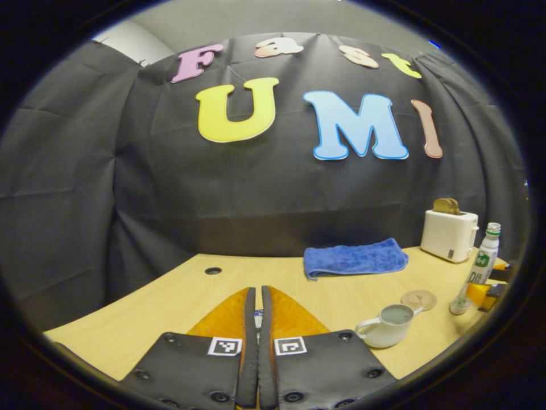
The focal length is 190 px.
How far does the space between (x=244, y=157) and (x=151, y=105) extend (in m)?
0.606

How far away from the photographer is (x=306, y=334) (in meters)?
0.071

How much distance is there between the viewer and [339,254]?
55.5cm

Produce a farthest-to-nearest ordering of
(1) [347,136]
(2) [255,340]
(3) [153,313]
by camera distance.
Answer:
(1) [347,136] → (3) [153,313] → (2) [255,340]

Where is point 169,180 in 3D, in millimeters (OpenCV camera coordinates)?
(-397, -111, 607)

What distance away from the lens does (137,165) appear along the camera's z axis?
0.592 metres

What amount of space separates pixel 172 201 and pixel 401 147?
3.027 feet

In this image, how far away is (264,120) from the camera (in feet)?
1.923

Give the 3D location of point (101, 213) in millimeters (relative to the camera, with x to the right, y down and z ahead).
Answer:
(-720, 40, 504)

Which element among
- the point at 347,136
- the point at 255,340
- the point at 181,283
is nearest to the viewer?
the point at 255,340

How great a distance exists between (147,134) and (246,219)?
605mm

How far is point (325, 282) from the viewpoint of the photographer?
17.68 inches

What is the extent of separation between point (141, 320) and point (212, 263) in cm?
37.0

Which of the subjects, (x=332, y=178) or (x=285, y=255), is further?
(x=285, y=255)

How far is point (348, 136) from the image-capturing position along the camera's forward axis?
1.877 ft

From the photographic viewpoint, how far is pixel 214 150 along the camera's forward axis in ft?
1.976

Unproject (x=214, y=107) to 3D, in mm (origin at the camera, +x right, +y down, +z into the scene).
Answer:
(-222, -443, 598)

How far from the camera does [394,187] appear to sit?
21.94 inches

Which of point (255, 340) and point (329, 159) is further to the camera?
point (329, 159)

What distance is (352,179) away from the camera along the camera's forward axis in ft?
1.904

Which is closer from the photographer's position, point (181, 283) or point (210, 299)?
point (210, 299)

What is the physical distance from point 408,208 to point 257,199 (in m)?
0.583

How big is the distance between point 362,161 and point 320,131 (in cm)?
19.2
